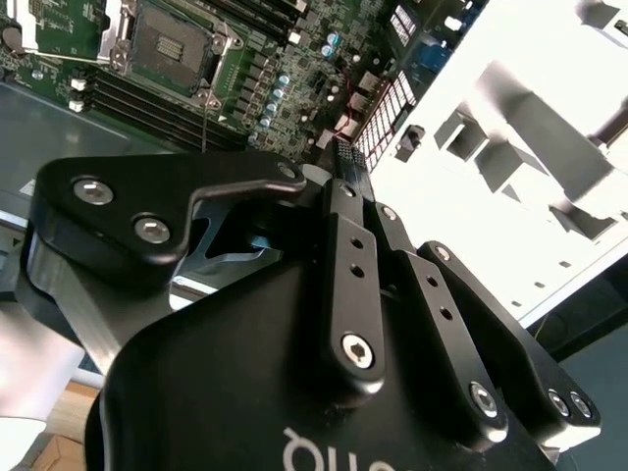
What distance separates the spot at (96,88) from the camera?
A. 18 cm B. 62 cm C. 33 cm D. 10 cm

C

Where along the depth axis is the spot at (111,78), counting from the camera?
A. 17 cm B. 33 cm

B

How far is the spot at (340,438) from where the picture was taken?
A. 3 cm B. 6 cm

B

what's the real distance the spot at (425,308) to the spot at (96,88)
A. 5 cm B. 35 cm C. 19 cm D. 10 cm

B

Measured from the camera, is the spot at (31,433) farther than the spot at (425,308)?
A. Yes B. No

A

